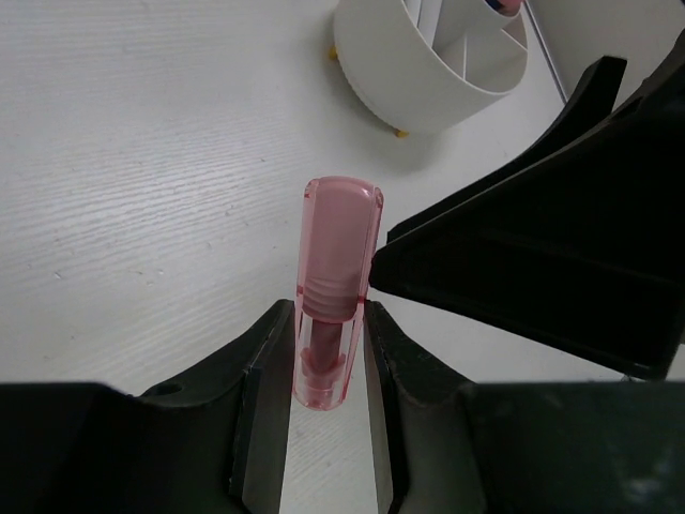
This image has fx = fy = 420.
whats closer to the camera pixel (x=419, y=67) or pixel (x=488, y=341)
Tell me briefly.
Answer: That's pixel (x=419, y=67).
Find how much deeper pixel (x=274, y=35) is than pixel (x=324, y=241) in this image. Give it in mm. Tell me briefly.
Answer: Around 185 mm, I think.
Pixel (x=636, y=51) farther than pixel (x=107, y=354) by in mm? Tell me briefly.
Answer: Just about 321 mm.
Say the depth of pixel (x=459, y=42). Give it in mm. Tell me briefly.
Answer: It's about 302 mm away.
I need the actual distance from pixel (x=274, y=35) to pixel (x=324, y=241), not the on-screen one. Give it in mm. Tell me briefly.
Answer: It's about 256 mm.
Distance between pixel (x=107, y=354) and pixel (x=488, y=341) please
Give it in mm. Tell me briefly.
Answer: Somewhere around 312 mm.
